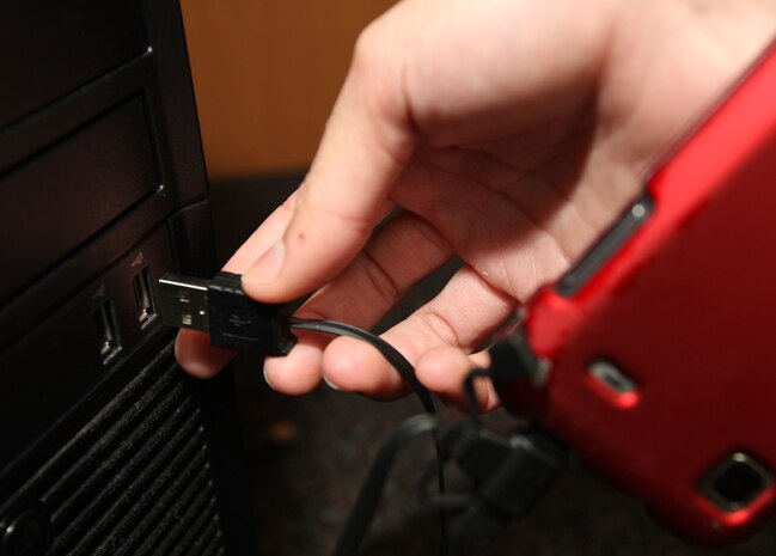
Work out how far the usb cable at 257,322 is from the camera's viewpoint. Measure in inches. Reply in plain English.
From the lens, the usb cable at 257,322 is about 12.0in away.
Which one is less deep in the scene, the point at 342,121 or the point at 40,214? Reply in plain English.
The point at 342,121 and the point at 40,214 differ in depth, and the closer of them is the point at 40,214.
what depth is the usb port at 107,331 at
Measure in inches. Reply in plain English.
The usb port at 107,331 sits 11.3in from the camera.
